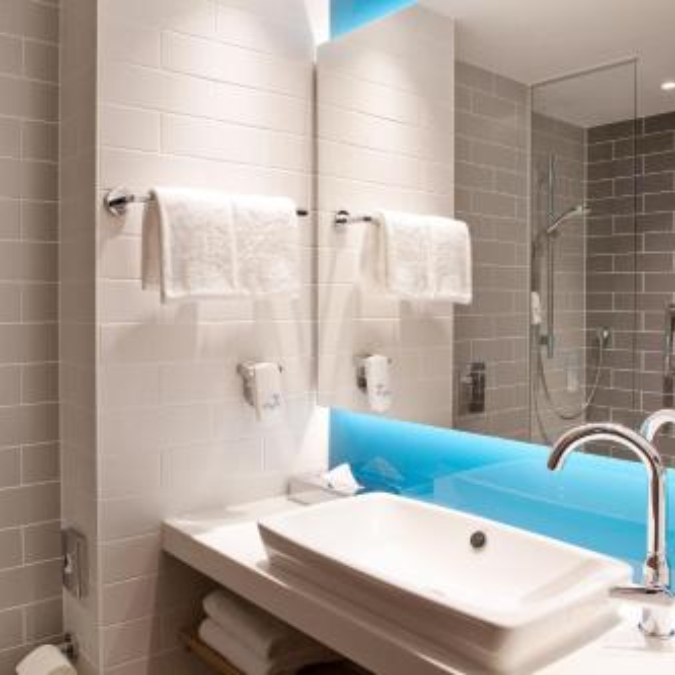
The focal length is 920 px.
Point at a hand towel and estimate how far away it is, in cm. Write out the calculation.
Pixel: (189, 246)
Opposite edges: (179, 189), (199, 296)
Apparent span = √((199 - 179)² + (296 - 189)²) = 109 px
Actual span ≈ 25.2 cm
Depth = focal length × actual span / apparent span = 920 × 25.2 / 109 = 212.7 cm
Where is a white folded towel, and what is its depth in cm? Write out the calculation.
Pixel: (219, 246)
Opposite edges: (142, 242), (298, 248)
Apparent span = √((298 - 142)² + (248 - 242)²) = 156 px
Actual span ≈ 36.7 cm
Depth = focal length × actual span / apparent span = 920 × 36.7 / 156 = 216.4 cm
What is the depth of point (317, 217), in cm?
253.4
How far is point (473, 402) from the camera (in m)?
2.19
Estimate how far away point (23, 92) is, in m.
2.28
